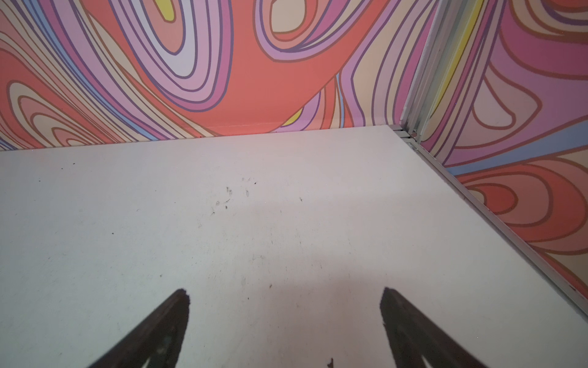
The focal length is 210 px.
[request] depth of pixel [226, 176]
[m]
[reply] About 0.314 m from the camera.
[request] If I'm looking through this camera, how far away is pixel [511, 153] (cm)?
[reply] The camera is 27.2 cm from pixel [511, 153].
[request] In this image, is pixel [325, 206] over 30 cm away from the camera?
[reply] No.
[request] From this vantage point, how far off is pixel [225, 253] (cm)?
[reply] 21.7 cm from the camera.
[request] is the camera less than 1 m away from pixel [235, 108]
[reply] Yes.
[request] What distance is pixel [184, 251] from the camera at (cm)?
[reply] The camera is 22.1 cm from pixel [184, 251].
